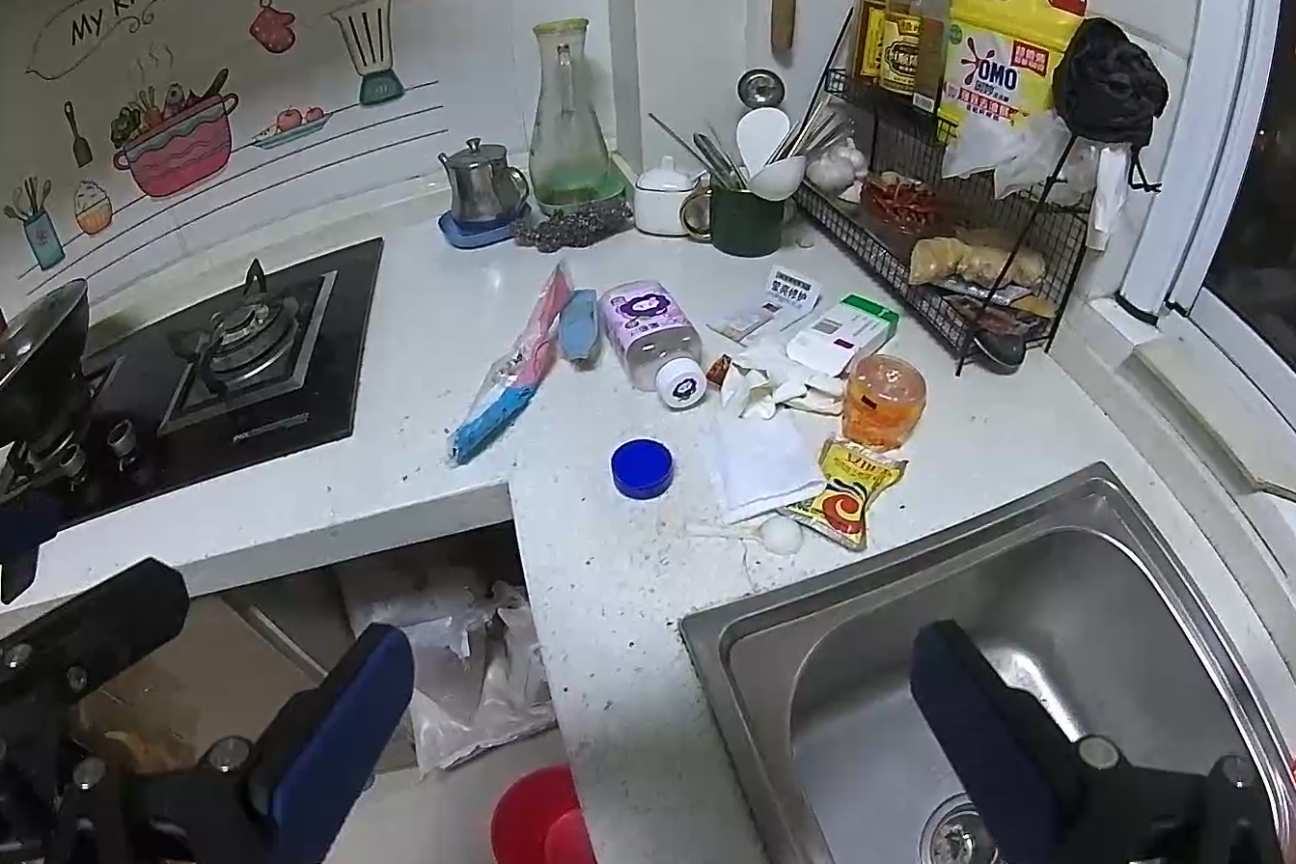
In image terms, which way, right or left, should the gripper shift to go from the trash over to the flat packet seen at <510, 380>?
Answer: Left.
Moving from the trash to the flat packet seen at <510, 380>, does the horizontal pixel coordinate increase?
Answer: No.
